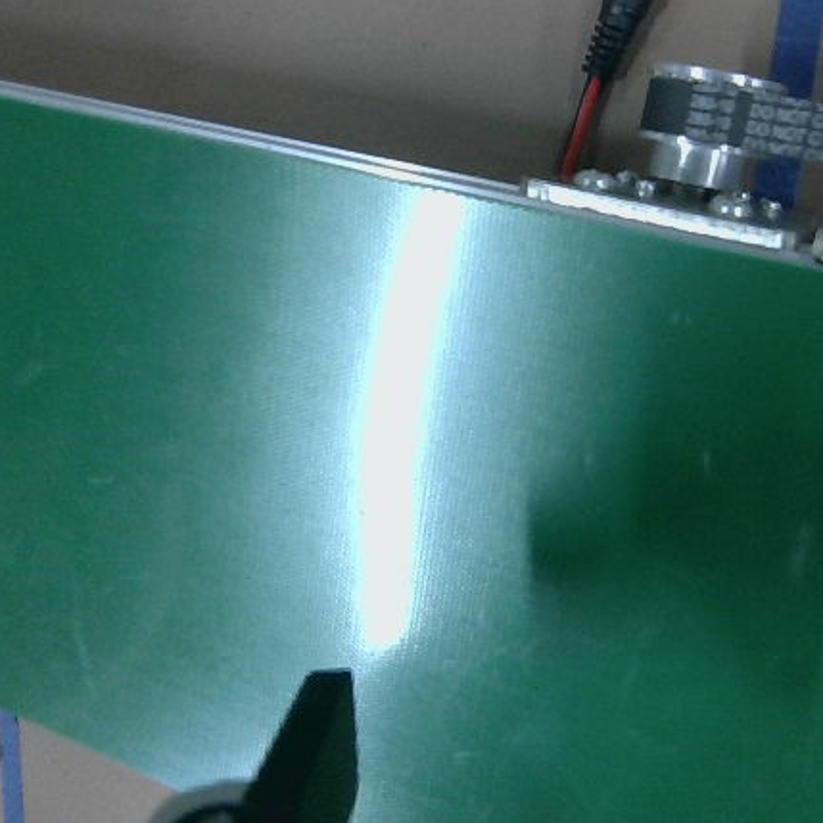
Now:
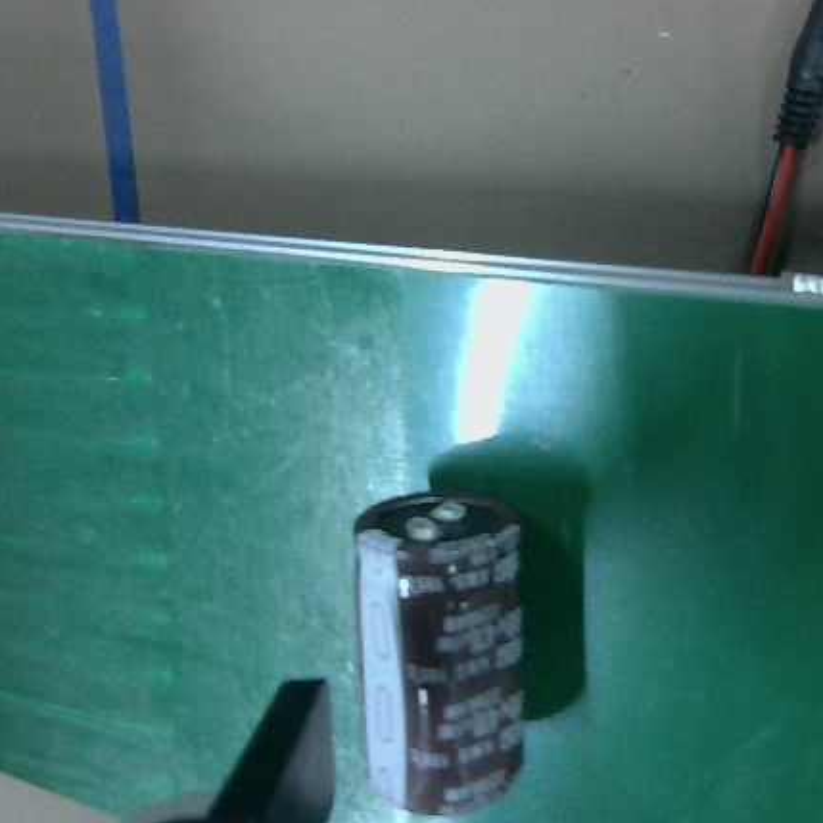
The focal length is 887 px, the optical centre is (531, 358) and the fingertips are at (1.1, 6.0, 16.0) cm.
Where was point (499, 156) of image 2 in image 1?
[334, 54]
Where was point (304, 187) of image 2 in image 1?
[149, 63]
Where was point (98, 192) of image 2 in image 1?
out of view
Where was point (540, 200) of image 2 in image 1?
[365, 102]
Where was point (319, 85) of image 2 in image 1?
out of view
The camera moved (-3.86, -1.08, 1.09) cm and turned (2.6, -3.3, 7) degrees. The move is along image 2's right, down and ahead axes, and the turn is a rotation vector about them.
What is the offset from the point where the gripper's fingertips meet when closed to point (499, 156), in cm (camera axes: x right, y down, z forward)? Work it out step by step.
Same point in image 1: (334, 54)
Lens distortion: small
Without the rotation = (334, 54) rotated by (-2.6, 3.3, -7) degrees = (357, 124)
Parallax in x = 357 - 499 = -142 px
Pixels from centre = 357 - 531 = -174 px
Depth = (focal length * move right - pixels from centre * move ahead) / parallax = (887 * (-3.86) - (-174) * 1.09) / (-142) = (-3423.82 - (-189.66)) / (-142) = -3234.16 / (-142) = 22.8 cm
Right of the camera = (x - centre x) * depth / focal length = (499 - 531) * 22.8 / 887 = -0.8 cm
Down from the camera = (y - centre y) * depth / focal length = (156 - 358) * 22.8 / 887 = -5.2 cm
Offset = (right, down, depth) - fingertips = (-0.8, -5.2, 22.8) - (1.1, 6.0, 16.0) = (-1.9, -11.2, 6.8) cm
Would the fingertips close on that exact spot? no
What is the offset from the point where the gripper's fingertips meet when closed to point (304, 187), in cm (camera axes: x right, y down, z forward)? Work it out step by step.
Same point in image 1: (149, 63)
Lens distortion: small
Without the rotation = (149, 63) rotated by (-2.6, 3.3, -7) degrees = (183, 157)
Parallax in x = 183 - 304 = -121 px
Pixels from centre = 183 - 531 = -348 px
Depth = (focal length * move right - pixels from centre * move ahead) / parallax = (887 * (-3.86) - (-348) * 1.09) / (-121) = (-3423.82 - (-379.32)) / (-121) = -3044.5 / (-121) = 25.2 cm
Right of the camera = (x - centre x) * depth / focal length = (304 - 531) * 25.2 / 887 = -6.4 cm
Down from the camera = (y - centre y) * depth / focal length = (187 - 358) * 25.2 / 887 = -4.9 cm
Offset = (right, down, depth) - fingertips = (-6.4, -4.9, 25.2) - (1.1, 6.0, 16.0) = (-7.5, -10.9, 9.2) cm
Would the fingertips close on that exact spot? no
